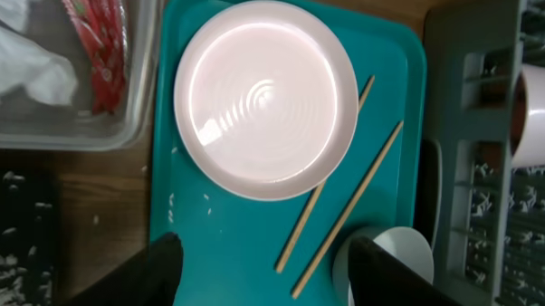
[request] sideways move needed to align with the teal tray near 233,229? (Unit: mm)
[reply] 33 left
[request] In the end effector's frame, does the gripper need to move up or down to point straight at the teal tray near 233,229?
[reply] down
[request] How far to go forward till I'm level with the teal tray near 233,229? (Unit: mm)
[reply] 153
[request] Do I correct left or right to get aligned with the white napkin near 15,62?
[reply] left
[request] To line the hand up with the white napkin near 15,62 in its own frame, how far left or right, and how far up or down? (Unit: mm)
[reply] 158 left / 37 up
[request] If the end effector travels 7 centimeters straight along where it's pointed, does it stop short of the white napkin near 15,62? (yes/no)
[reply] Yes.
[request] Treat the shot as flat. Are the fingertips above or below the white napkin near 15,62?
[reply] Below.
